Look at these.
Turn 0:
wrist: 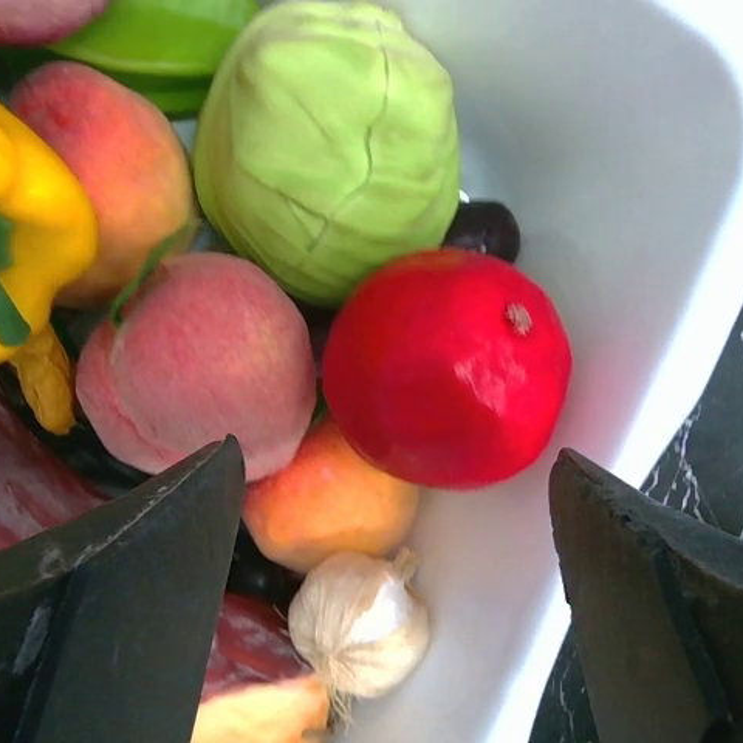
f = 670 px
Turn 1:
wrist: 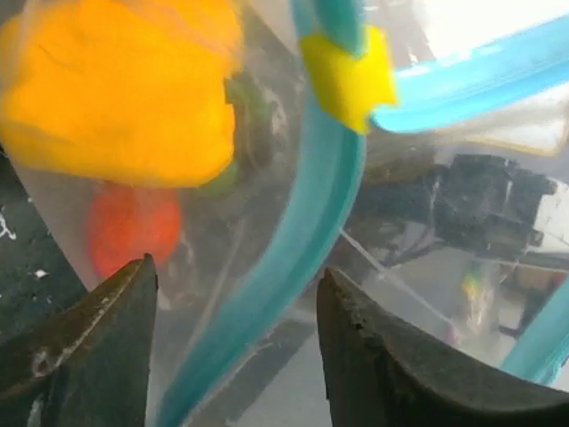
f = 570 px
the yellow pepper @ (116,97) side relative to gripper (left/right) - left
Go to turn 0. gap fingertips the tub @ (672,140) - 0.124 m
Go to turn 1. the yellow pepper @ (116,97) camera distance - 0.179 m
